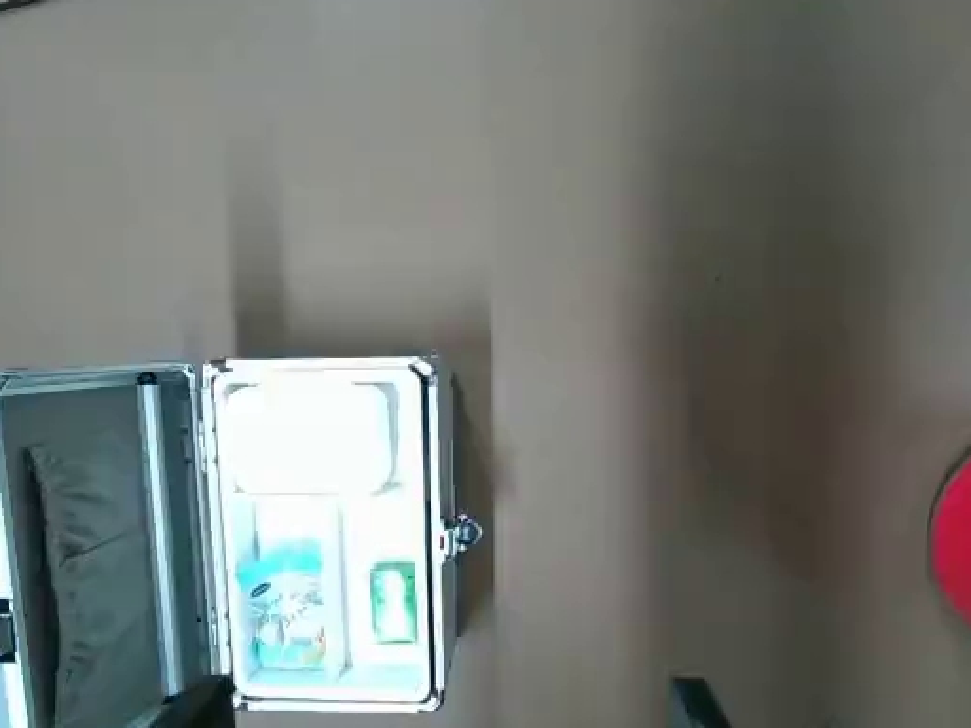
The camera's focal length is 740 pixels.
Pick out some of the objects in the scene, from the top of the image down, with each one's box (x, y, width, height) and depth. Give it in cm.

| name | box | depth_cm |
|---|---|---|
| blue plastic packet | [237, 540, 91, 129] | 54.2 |
| green packet | [370, 561, 47, 84] | 53.5 |

